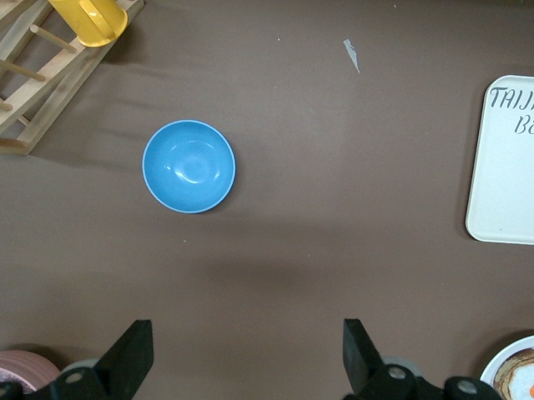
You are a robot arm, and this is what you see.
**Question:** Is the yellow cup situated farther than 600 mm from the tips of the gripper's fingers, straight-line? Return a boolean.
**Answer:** False

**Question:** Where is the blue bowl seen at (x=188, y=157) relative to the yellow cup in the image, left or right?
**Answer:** right

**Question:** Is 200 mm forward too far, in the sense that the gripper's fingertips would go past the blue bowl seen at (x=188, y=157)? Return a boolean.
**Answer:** False

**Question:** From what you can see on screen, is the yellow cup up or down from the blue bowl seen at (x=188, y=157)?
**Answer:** up

